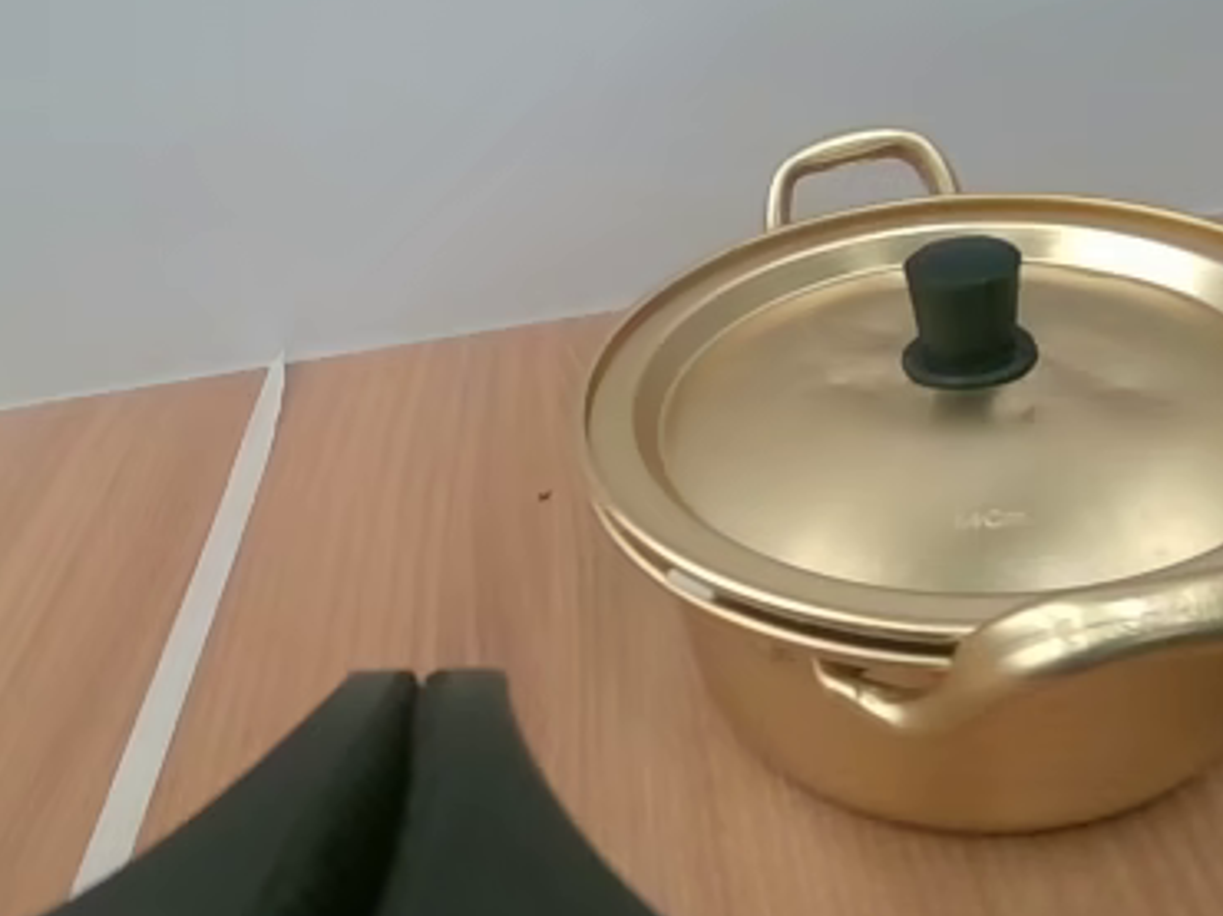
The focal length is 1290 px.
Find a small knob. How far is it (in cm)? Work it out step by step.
Location: (963, 309)
Edges: (970, 236), (970, 391)
Size in pixels = 391 - 236 = 155 px
Real size ≈ 3.2 cm
Depth = focal length × real size / size in pixels = 1290 × 3.2 / 155 = 26.6 cm
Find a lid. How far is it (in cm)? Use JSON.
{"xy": [1089, 434], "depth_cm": 25.2}
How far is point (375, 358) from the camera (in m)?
0.497
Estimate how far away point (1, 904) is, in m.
0.297
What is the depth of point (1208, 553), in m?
0.224
